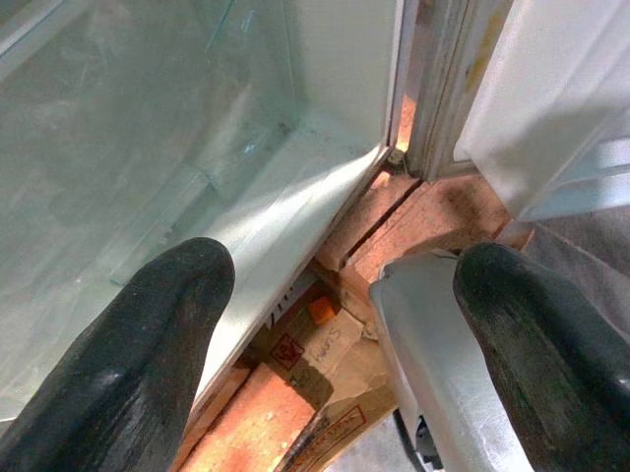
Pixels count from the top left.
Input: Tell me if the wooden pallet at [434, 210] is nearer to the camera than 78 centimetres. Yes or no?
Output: yes
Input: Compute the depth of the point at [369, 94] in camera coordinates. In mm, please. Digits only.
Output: 345
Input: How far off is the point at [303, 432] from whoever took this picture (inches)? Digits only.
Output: 18.8
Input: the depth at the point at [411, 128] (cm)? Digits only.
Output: 36.3
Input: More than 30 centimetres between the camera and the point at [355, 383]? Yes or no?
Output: yes
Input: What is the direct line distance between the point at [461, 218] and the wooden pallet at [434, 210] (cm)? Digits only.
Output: 2.9
